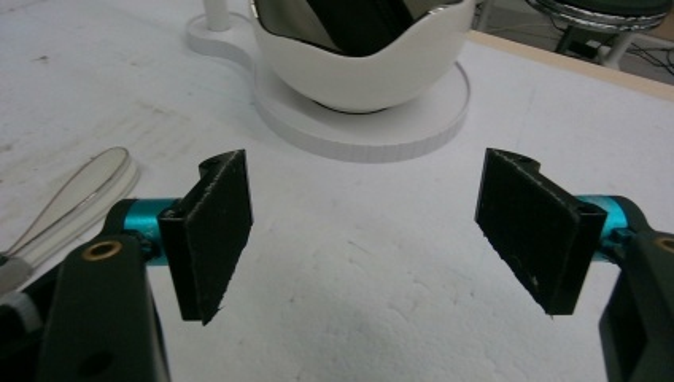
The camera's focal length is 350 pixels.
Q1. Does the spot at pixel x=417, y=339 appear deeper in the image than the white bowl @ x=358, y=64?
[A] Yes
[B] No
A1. [B] No

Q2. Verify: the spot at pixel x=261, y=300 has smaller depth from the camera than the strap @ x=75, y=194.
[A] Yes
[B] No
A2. [A] Yes

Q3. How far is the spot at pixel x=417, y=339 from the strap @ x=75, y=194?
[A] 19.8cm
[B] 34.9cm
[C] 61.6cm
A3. [A] 19.8cm

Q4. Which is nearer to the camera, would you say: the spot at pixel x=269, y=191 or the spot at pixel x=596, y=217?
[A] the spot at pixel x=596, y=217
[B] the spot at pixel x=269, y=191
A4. [A] the spot at pixel x=596, y=217

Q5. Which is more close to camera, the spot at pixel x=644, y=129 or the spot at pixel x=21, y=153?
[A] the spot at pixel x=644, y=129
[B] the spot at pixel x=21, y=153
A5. [B] the spot at pixel x=21, y=153

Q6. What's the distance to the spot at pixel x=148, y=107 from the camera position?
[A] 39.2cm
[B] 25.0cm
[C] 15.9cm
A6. [B] 25.0cm

